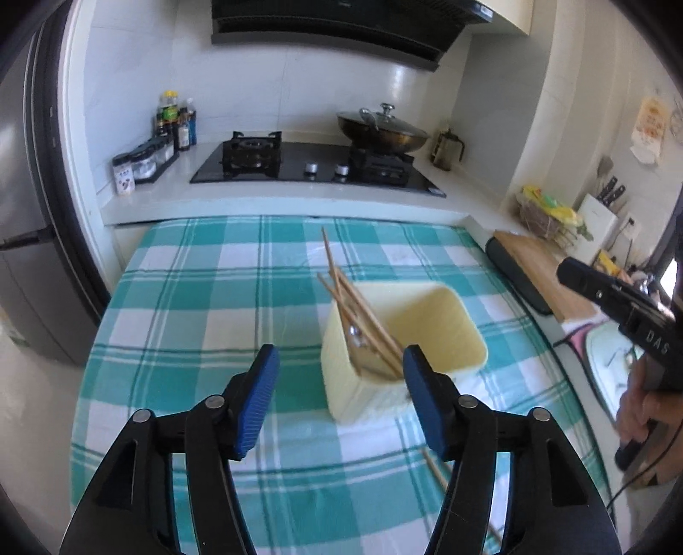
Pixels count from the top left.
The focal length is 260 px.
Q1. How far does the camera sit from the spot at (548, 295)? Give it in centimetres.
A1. Roughly 44.3 cm from the viewpoint.

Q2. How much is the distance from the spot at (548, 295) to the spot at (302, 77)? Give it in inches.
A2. I get 43.3 in.

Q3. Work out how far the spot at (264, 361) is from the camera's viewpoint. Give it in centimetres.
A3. The spot at (264, 361) sits about 10.3 cm away.

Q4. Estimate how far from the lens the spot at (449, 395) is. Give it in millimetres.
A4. The spot at (449, 395) sits about 81 mm away.

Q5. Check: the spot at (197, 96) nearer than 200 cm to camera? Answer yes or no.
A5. yes

